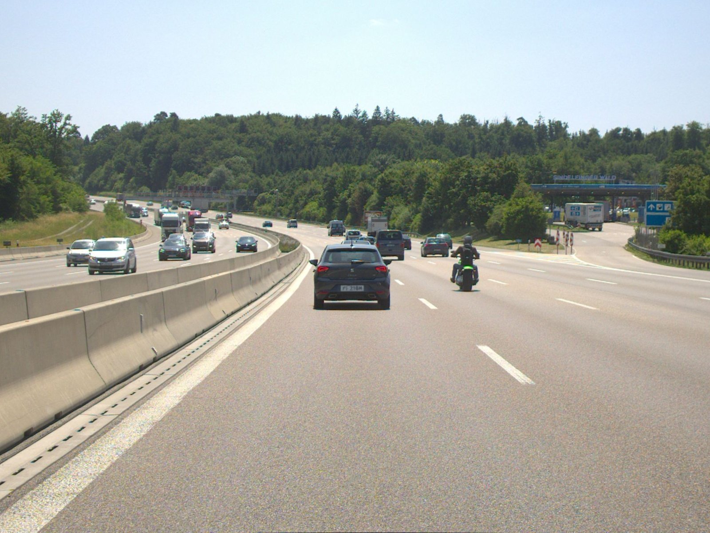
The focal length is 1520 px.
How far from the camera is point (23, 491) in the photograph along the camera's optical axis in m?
9.73

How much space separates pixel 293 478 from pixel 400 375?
8.12 meters

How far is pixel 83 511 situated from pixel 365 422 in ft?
16.1

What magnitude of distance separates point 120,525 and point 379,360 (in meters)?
11.9

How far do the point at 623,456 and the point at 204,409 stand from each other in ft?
15.2

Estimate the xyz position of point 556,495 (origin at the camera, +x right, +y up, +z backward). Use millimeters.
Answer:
(1261, -1422, -9502)

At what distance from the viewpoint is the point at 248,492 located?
9.59m

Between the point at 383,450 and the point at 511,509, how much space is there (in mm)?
2616

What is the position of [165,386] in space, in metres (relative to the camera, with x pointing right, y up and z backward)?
(-2.09, -1.32, -16.81)

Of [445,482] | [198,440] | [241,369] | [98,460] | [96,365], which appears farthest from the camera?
[241,369]

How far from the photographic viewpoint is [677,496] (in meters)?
9.38

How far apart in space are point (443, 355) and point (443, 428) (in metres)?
8.25

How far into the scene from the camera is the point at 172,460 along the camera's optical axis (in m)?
11.0

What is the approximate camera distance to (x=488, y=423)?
13421 mm

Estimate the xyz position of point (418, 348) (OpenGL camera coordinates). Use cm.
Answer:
(95, -123, -2278)

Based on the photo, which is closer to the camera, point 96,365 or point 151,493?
point 151,493

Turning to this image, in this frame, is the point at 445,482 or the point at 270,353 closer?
the point at 445,482

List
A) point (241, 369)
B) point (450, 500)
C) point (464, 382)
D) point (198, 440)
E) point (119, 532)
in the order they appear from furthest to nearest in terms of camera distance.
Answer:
point (241, 369)
point (464, 382)
point (198, 440)
point (450, 500)
point (119, 532)

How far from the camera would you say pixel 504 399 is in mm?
15450

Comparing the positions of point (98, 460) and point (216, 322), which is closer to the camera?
point (98, 460)

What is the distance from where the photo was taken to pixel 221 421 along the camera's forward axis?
13.4 metres

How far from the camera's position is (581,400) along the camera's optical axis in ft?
50.3

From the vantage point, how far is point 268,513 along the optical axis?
8898 mm
